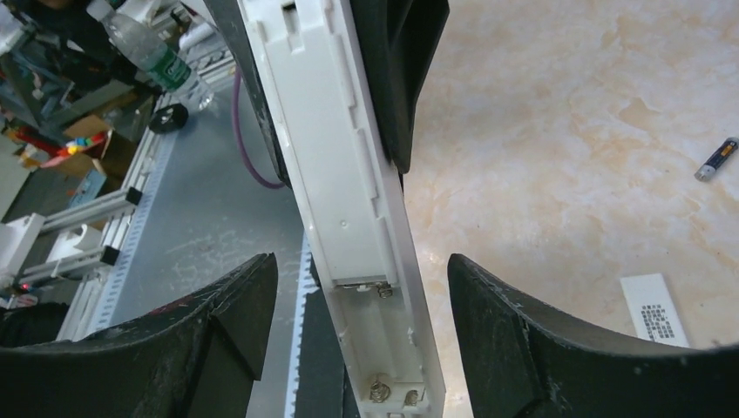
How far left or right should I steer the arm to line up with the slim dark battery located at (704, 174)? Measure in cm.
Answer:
27.7cm to the right
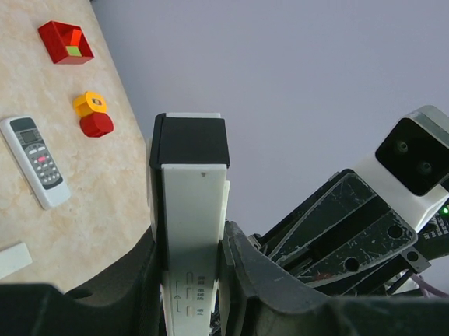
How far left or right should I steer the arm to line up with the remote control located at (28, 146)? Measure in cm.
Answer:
22.8cm to the left
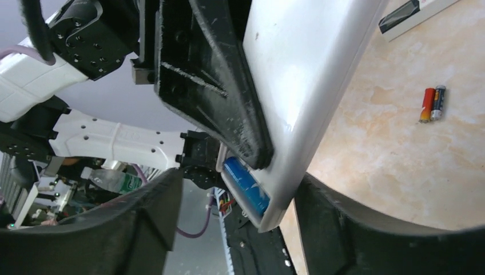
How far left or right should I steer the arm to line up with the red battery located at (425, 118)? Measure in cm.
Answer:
22.0cm to the right
